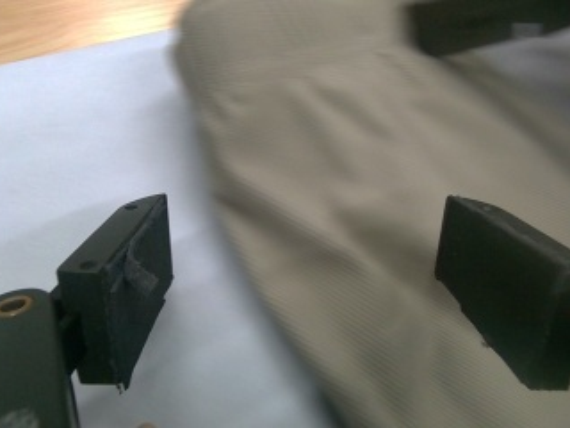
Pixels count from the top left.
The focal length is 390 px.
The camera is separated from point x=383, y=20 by 16.8cm.
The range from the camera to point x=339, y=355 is 10.4cm.
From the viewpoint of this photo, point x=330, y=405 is 10.0cm away.
